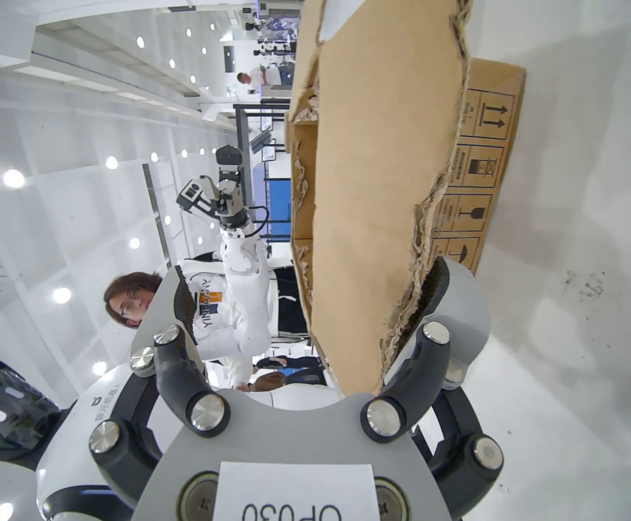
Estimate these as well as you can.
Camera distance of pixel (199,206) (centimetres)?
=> 51.9 centimetres
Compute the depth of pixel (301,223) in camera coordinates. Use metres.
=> 0.484 metres
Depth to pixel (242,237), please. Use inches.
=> 21.7 inches
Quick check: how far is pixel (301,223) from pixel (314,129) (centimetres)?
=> 17.6 centimetres
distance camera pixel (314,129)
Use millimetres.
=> 417 millimetres
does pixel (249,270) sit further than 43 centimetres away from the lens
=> yep
